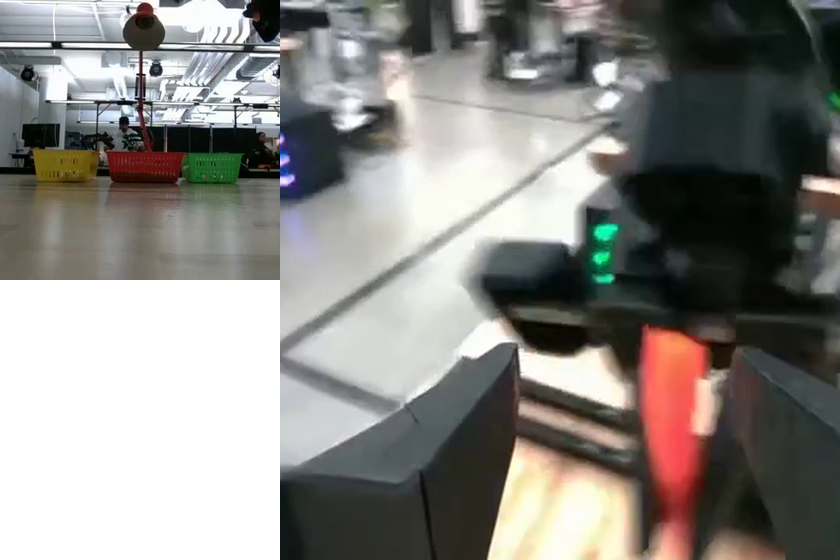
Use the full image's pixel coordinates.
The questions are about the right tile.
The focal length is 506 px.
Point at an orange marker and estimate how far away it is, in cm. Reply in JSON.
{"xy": [672, 420], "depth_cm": 15.3}
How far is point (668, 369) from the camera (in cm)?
16.1
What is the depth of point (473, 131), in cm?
438.2
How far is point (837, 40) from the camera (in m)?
0.225
